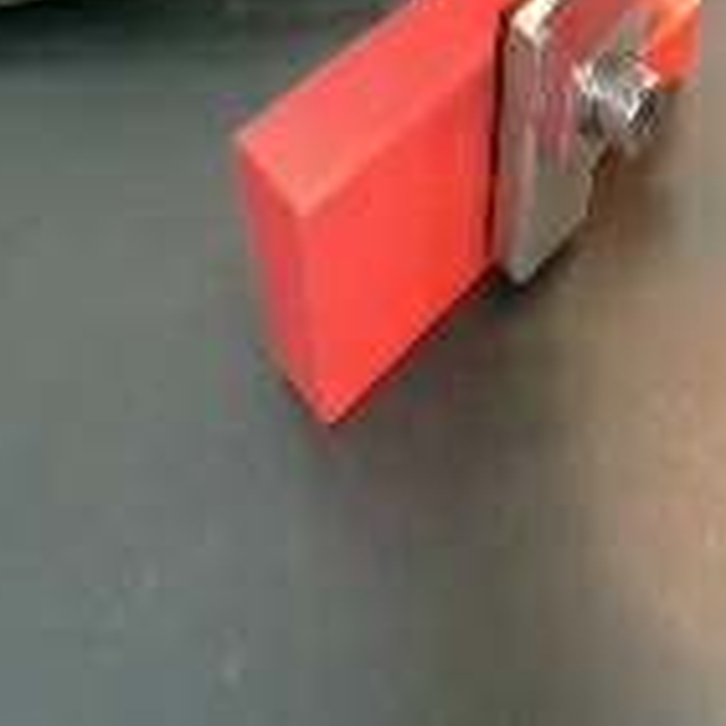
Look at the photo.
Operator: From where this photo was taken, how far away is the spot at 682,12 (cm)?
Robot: 15.5 cm
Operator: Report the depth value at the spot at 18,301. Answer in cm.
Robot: 15.8 cm
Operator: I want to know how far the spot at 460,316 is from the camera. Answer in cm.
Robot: 14.4 cm
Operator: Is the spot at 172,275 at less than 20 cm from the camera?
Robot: yes
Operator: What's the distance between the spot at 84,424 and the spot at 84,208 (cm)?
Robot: 4.3 cm
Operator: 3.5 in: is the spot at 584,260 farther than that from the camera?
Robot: yes
